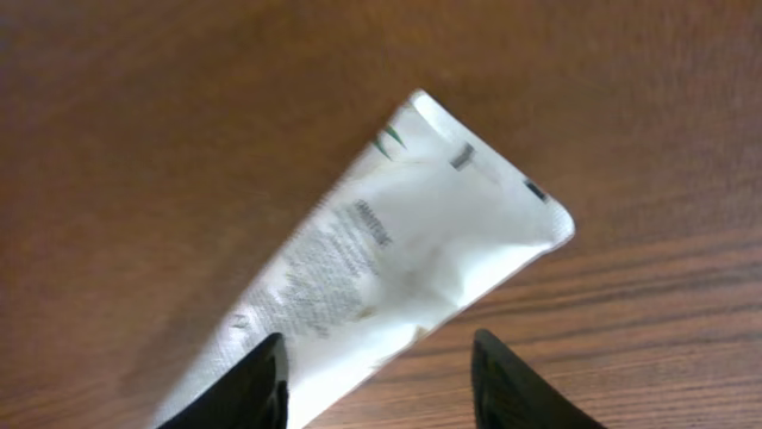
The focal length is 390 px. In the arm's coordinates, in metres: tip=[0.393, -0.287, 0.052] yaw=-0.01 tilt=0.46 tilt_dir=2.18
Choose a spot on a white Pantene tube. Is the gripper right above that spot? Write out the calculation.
White Pantene tube: pixel (432, 222)
Where the gripper would land: (419, 291)
Offset right in the image ≈ 0.005 m
Offset up in the image ≈ 0.027 m
Image right, in the arm's axes = (cos(yaw), sin(yaw)) = (cos(-0.01), sin(-0.01)) = (1.000, -0.010)
Image up, in the arm's axes = (-sin(yaw), cos(yaw)) = (0.010, 1.000)
Move = offset right · image right + offset up · image up = 0.005 · (1.000, -0.010) + 0.027 · (0.010, 1.000) = (0.005, 0.027) m
Target = tip + move = (0.393, -0.287) + (0.005, 0.027) = (0.398, -0.260) m
Distance to move = √(0.005² + 0.027²) = 0.027 m
Lined up (within 0.02 m)? 0.027 ≥ 0.02, so no
